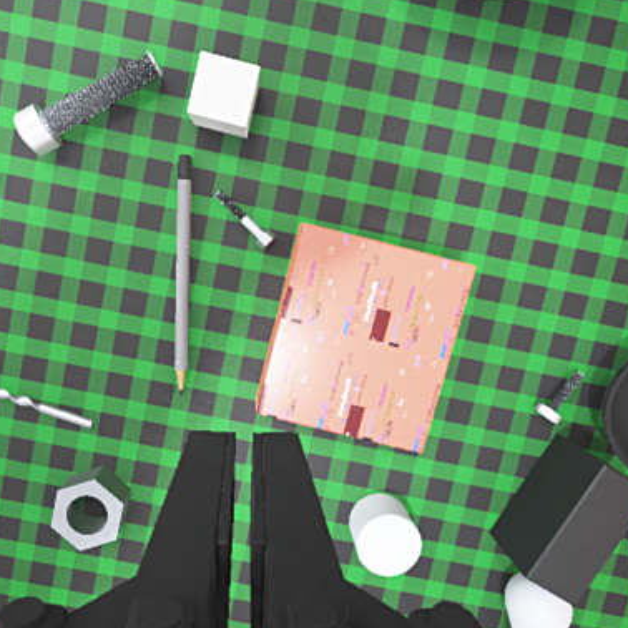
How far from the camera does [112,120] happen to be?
0.294 metres

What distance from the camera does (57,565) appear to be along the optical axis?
0.326 metres

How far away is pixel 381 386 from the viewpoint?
298mm

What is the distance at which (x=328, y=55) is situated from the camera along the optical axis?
303 millimetres

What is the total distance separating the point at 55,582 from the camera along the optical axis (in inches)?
12.89

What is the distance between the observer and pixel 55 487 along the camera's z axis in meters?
0.319

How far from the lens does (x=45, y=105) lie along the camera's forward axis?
0.289 metres

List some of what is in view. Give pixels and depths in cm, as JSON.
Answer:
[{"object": "pen", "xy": [183, 268], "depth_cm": 30.3}, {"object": "nut", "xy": [82, 522], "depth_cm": 31.4}, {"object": "bolt", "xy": [246, 221], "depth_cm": 30.3}, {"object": "block", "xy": [223, 93], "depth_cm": 27.0}, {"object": "box", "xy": [363, 338], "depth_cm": 29.3}, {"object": "cylinder", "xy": [384, 534], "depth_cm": 31.6}]

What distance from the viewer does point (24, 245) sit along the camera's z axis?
0.976 ft

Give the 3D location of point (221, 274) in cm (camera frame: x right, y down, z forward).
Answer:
(-5.5, -2.3, 31.3)
